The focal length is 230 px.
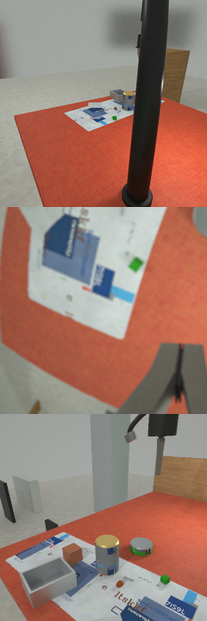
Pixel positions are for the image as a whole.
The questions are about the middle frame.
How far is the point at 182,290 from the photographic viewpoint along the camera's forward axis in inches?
15.74

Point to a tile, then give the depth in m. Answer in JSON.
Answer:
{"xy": [40, 210], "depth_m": 0.437}

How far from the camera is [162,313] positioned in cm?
44.2

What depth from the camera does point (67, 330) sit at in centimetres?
57.7

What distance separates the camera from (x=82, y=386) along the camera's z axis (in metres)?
0.690

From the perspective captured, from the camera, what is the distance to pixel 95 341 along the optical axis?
557 millimetres

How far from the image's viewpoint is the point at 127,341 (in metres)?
0.517
